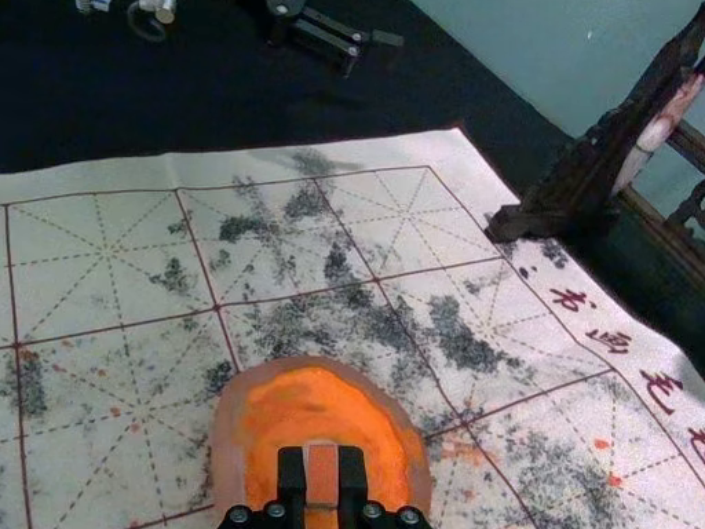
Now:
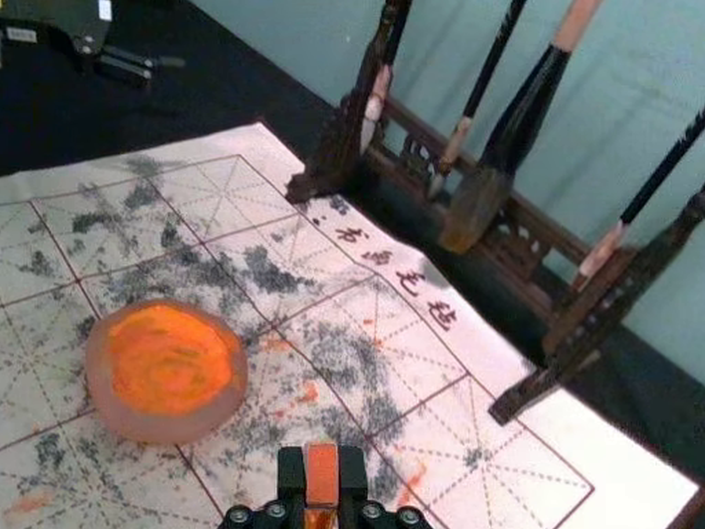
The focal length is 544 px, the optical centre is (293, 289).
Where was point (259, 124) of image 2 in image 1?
[456, 130]
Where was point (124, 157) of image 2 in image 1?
[291, 150]
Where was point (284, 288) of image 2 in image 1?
[479, 365]
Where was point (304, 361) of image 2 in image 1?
[508, 492]
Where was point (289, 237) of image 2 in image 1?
[489, 290]
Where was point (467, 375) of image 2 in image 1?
out of view
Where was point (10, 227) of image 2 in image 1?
[148, 222]
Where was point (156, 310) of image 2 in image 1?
[313, 374]
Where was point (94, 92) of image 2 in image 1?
[265, 67]
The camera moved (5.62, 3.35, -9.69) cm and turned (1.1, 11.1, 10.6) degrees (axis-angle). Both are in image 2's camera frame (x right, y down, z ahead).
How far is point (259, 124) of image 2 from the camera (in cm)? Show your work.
In image 1: (456, 130)
Lens distortion: small
Corrected for the turn = (456, 130) rotated by (-1.1, -11.1, -10.6) degrees = (317, 130)
Disparity in x = 317 - 259 = 58 px
Pixels from centre = 317 - 293 = 24 px
Depth = (focal length × move right - pixels from centre × move ahead) / disparity = (544 × 5.62 - 24 × (-9.69)) / 58 = (3057.28 - (-232.56)) / 58 = 3289.84 / 58 = 56.7 cm
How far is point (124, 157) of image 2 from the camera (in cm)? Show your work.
In image 1: (291, 150)
Lens distortion: small
Corrected for the turn = (291, 150) rotated by (-1.1, -11.1, -10.6) degrees = (160, 170)
Disparity in x = 160 - 124 = 36 px
Pixels from centre = 160 - 293 = -133 px
Depth = (focal length × move right - pixels from centre × move ahead) / disparity = (544 × 5.62 - (-133) × (-9.69)) / 36 = (3057.28 - 1288.77) / 36 = 1768.51 / 36 = 49.1 cm
